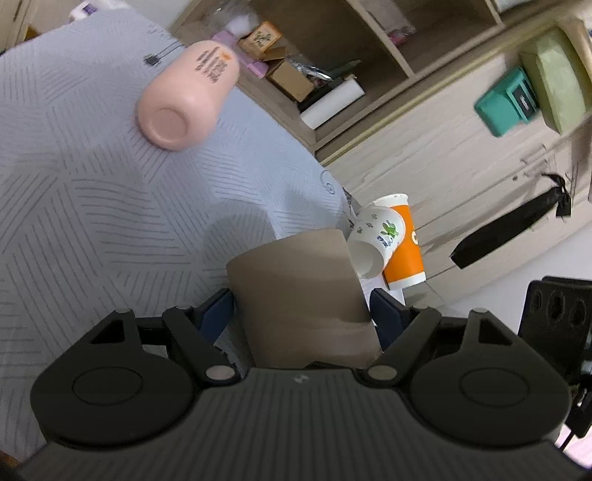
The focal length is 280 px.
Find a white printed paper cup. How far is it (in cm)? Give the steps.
Position in the image: (379, 229)
Edges: (353, 228), (392, 254)
Size in the image = √((392 − 353)² + (254 − 228)²) = 47 px
Actual size ≈ 5.5 cm
Distance from the camera = focal length × actual size ÷ size in the image = 280 × 5.5 ÷ 47 = 32.8 cm
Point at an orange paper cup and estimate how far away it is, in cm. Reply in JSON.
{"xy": [403, 271], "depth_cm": 37.5}
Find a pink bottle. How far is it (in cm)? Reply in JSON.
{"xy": [180, 107], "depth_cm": 15.2}
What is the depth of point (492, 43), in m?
0.419
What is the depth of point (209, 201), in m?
0.200
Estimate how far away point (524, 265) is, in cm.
107.7
